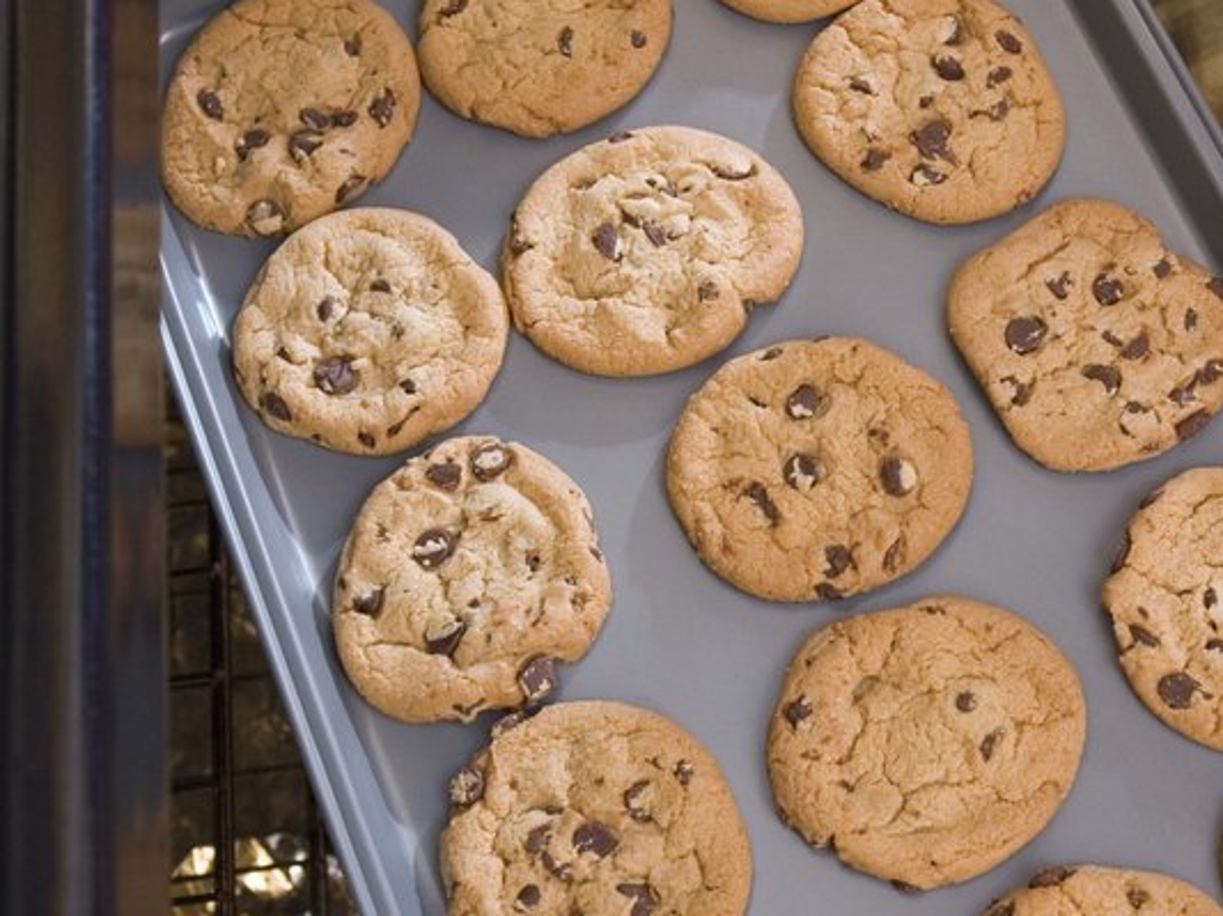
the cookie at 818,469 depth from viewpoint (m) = 0.60
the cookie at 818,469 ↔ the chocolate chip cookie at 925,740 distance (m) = 0.07
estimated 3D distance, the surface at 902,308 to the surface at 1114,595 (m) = 0.09
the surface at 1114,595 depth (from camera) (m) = 0.60
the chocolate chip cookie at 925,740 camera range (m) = 0.59
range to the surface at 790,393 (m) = 0.61
